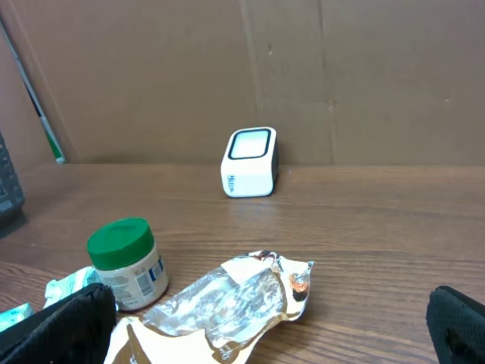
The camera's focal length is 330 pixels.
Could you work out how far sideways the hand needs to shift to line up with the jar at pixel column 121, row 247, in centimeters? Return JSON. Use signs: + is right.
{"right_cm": -15.4}
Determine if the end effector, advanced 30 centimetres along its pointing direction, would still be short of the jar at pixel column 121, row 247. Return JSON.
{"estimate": false}
